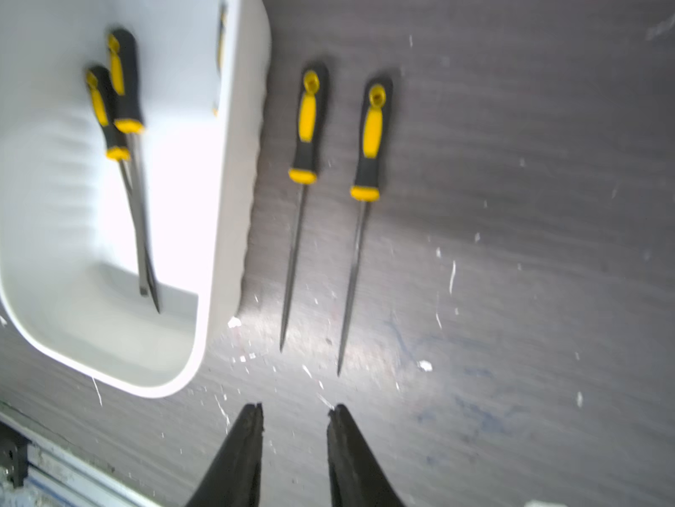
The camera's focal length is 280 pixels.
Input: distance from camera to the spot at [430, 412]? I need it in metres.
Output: 0.19 m.
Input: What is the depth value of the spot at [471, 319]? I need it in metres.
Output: 0.18 m.
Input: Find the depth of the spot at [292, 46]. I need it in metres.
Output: 0.17 m.
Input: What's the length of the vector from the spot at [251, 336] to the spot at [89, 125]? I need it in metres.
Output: 0.19 m.
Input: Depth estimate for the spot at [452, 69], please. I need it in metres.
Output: 0.16 m.
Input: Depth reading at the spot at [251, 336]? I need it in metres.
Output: 0.21 m.
